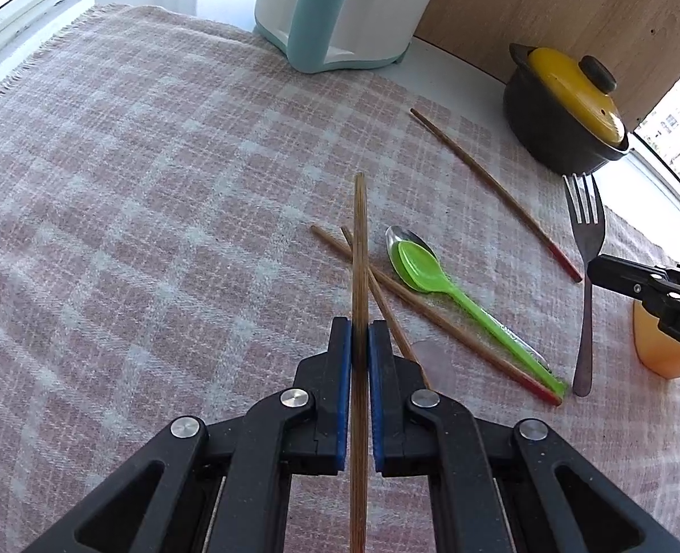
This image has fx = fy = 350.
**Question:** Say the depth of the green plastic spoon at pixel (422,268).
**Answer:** Approximately 0.224 meters.

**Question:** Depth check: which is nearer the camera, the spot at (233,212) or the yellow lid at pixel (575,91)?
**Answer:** The spot at (233,212).

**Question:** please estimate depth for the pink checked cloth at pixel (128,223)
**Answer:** Approximately 0.188 meters.

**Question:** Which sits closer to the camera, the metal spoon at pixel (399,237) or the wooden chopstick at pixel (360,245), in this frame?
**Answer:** The wooden chopstick.

